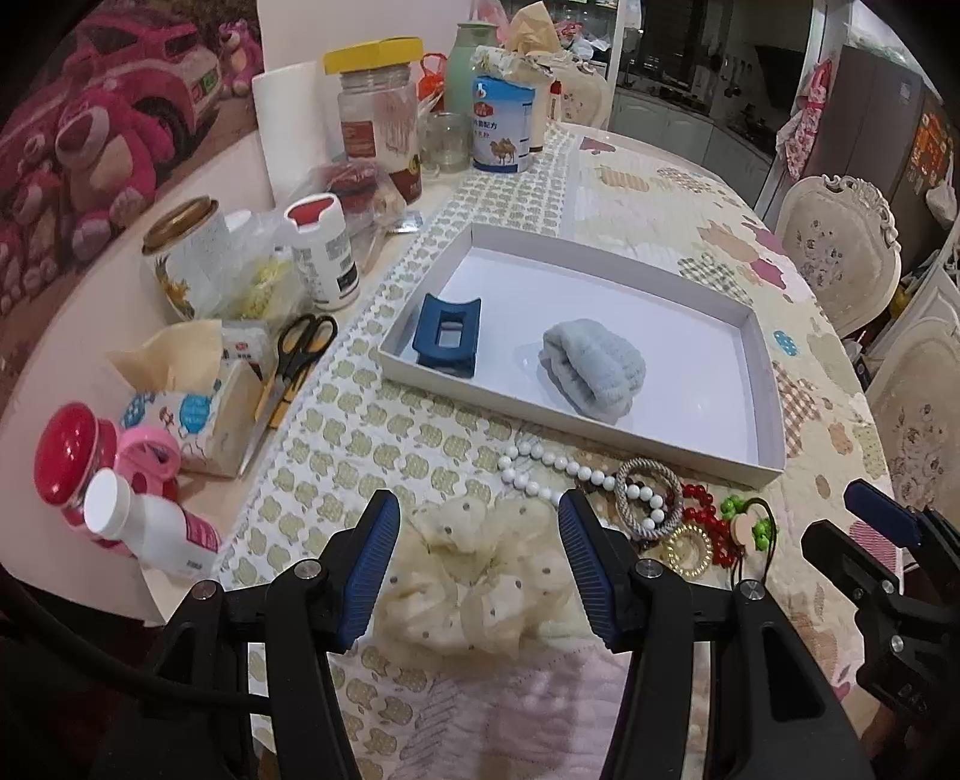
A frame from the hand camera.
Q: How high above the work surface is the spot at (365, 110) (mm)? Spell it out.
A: one hundred forty-nine millimetres
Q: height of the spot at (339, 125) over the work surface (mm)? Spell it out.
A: one hundred thirty-two millimetres
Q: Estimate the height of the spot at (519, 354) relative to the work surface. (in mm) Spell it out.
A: zero millimetres
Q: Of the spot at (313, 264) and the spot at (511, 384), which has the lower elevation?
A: the spot at (511, 384)
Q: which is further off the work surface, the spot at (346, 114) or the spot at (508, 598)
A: the spot at (346, 114)
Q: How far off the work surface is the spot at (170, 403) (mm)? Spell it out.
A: forty-eight millimetres
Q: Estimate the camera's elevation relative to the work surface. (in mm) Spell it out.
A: two hundred thirty-five millimetres
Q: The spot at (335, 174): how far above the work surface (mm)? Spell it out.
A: eighty-eight millimetres
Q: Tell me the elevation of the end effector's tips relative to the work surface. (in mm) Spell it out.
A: one hundred six millimetres
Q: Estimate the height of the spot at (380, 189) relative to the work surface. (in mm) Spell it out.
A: fifty-seven millimetres
